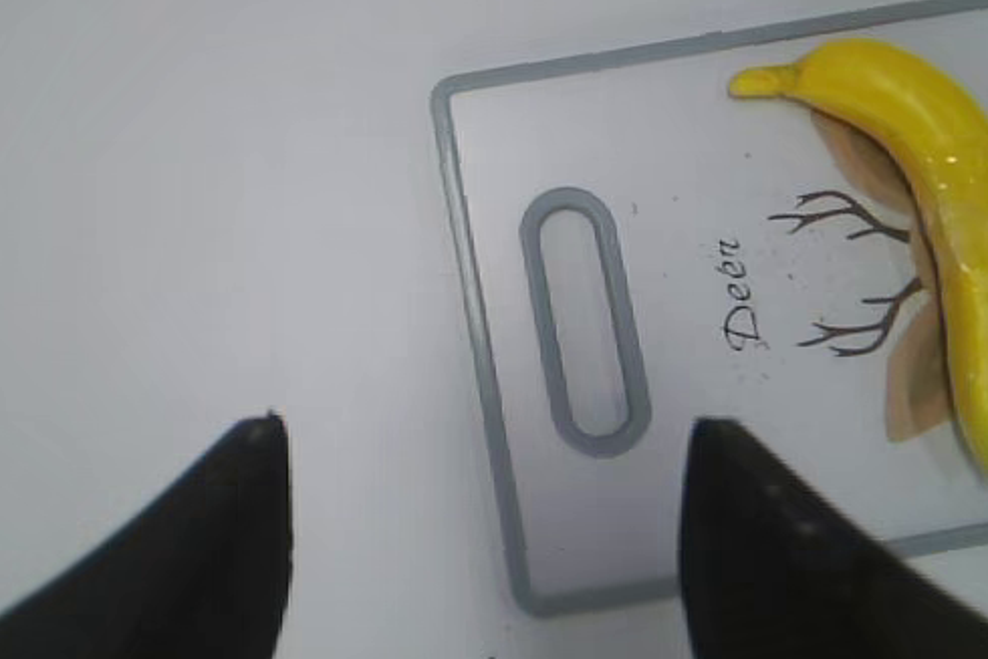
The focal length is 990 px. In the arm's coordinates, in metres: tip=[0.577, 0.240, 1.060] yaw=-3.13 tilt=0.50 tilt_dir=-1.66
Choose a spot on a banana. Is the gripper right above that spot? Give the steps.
Banana: pixel (870, 83)
Going straight down, the gripper lands at: (438, 405)
Offset right in the image ~ 0.171 m
Offset up in the image ~ 0.130 m
Image right, in the arm's axes = (cos(yaw), sin(yaw)) = (cos(-3.13), sin(-3.13)) = (-1.000, -0.012)
Image up, in the arm's axes = (-sin(yaw), cos(yaw)) = (0.012, -1.000)
Move = offset right * image right + offset up * image up = 0.171 * (-1.000, -0.012) + 0.130 * (0.012, -1.000) = (-0.169, -0.132) m
Goal = tip + move = (0.577, 0.240) + (-0.169, -0.132) = (0.408, 0.108) m
Length of the move = sqrt((-0.169)**2 + (-0.132)**2) = 0.214 m
Lined up (within 0.02 m)? 0.214 >= 0.02, so no
